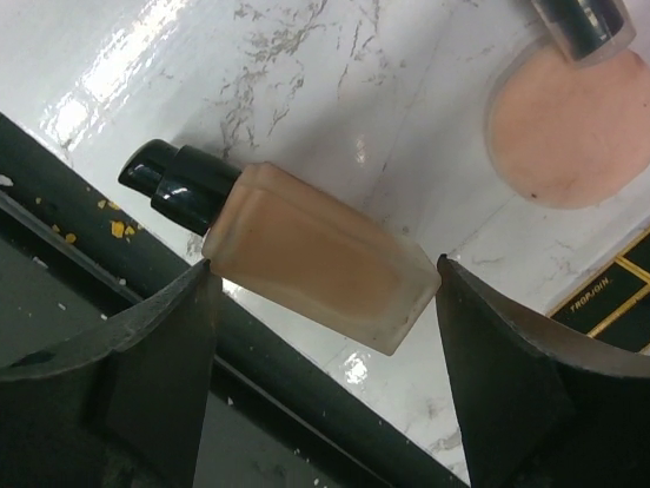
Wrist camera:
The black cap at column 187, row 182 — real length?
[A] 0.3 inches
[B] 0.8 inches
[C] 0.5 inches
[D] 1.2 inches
[D] 1.2 inches
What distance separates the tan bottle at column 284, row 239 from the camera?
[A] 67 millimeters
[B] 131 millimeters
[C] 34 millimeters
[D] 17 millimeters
[B] 131 millimeters
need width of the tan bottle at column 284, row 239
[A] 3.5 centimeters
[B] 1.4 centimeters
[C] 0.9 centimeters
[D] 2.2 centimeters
[A] 3.5 centimeters
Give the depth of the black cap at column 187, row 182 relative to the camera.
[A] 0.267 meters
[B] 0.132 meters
[B] 0.132 meters
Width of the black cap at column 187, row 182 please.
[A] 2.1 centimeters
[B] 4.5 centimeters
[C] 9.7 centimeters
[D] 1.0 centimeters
[A] 2.1 centimeters
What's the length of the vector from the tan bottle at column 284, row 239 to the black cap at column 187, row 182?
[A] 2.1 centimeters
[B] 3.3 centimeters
[B] 3.3 centimeters
